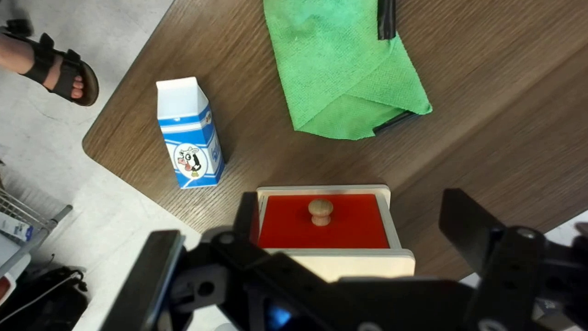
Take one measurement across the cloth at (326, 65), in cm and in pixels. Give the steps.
Actual span: about 11.2 cm
Edge pixels: (279, 79), (403, 44)
Span in pixels = sqrt((403 - 279)^2 + (79 - 44)^2) = 129 px
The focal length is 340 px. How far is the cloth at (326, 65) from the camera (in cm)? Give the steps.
Depth = focal length * actual span / span in pixels = 340 * 11.2 / 129 = 29.5 cm
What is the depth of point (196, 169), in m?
0.328
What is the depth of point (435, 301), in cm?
8.5
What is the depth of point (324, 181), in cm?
37.3
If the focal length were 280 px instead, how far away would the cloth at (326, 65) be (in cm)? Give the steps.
Depth = focal length * actual span / span in pixels = 280 * 11.2 / 129 = 24.3 cm
